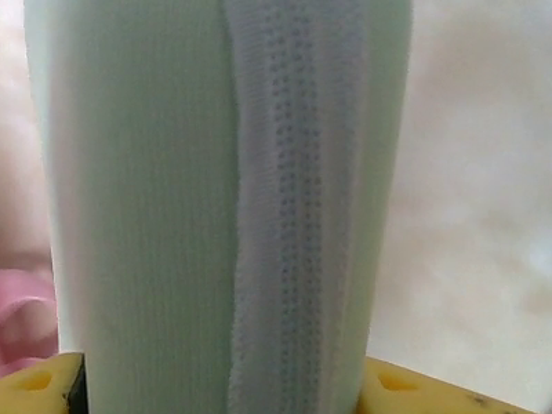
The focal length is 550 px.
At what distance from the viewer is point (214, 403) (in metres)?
0.068

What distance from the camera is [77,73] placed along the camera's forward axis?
0.206ft

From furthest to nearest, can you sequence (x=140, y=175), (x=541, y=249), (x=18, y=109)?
(x=18, y=109) → (x=541, y=249) → (x=140, y=175)

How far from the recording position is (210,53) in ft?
0.197

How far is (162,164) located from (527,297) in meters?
0.132

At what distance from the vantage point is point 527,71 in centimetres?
16.0

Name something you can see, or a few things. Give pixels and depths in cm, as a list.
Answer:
- pale green pouch [145, 189]: 6.4 cm

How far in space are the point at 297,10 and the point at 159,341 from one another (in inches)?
1.68

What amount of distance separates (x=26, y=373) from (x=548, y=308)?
13.7 centimetres

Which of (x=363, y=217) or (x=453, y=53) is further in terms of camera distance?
(x=453, y=53)

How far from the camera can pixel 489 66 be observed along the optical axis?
6.45 inches

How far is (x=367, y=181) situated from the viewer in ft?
0.225

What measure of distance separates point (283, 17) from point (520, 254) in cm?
12.7

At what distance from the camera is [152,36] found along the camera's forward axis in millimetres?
60

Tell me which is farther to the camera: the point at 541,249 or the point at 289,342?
the point at 541,249

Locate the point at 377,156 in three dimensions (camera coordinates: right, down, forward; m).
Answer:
(0.012, -0.006, 0.069)

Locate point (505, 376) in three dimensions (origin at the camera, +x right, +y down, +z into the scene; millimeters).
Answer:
(64, 48, 164)

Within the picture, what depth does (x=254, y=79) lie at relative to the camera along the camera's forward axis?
6.0cm
